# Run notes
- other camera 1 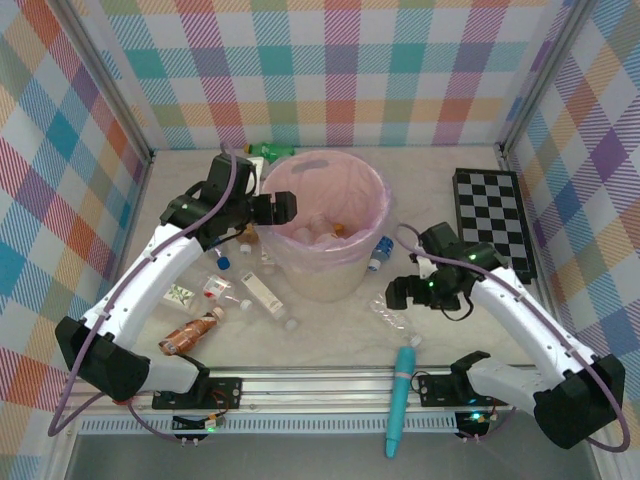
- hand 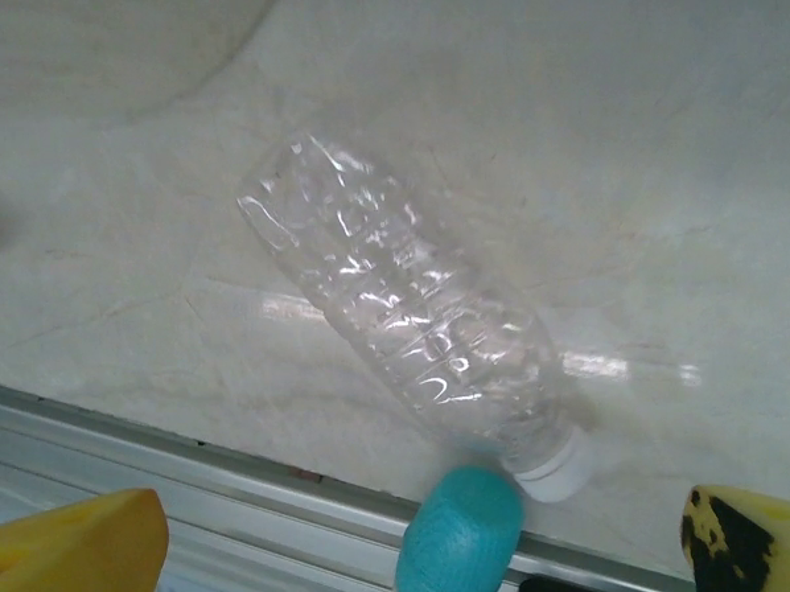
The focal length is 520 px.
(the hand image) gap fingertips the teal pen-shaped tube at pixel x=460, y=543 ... 0.119 m
